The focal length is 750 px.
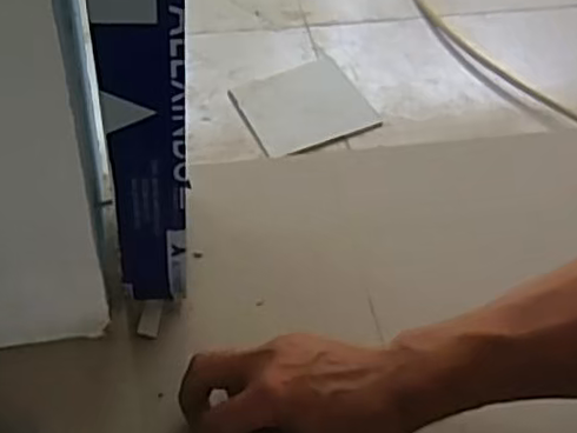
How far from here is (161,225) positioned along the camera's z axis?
1.562 ft

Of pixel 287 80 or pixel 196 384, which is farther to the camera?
pixel 287 80

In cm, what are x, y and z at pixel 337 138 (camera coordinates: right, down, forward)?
(4.3, -7.1, 67.9)

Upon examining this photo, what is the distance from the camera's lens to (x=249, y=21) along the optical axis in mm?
771

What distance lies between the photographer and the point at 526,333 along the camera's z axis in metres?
0.430

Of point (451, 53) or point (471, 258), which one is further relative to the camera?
point (451, 53)

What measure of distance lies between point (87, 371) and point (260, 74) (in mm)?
338

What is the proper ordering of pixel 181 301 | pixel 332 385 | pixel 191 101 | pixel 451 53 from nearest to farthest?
1. pixel 332 385
2. pixel 181 301
3. pixel 191 101
4. pixel 451 53

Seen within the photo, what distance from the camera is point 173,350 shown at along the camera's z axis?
53.8cm

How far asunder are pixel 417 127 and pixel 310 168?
0.114 metres

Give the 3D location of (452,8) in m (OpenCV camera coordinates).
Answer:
(0.177, -0.225, 0.816)

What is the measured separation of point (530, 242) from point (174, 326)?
30.6 cm

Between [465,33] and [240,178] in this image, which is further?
[465,33]

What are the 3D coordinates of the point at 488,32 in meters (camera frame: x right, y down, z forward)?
(0.208, -0.194, 0.798)

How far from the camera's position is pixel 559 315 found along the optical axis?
1.388ft

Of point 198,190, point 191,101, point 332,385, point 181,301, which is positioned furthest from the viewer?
point 191,101

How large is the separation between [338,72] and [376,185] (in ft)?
0.466

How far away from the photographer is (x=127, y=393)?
51.6cm

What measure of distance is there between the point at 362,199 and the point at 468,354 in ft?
0.767

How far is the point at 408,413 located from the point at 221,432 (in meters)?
0.110

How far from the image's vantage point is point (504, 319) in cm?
44.0

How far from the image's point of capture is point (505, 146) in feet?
2.287

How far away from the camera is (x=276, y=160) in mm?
651
